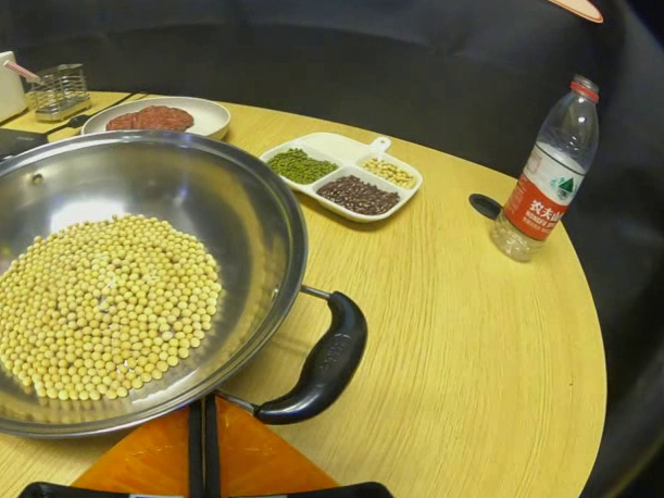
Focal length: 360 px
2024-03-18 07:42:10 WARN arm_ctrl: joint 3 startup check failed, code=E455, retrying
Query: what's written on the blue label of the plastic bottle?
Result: the bottle's label is actually red and white, not blue, and it has white chinese characters on the red part.
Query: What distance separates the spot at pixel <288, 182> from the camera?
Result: 34.6 cm
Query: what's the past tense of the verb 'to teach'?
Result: the past tense of 'to teach' is 'taught'.
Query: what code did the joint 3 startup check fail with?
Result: E455
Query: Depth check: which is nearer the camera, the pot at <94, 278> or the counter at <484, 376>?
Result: the pot
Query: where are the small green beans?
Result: they're in one section of the white divided dish on the table.
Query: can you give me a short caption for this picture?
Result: a metal pan of yellow beans on a wooden table, with a divided dish of beans and a plastic bottle nearby.
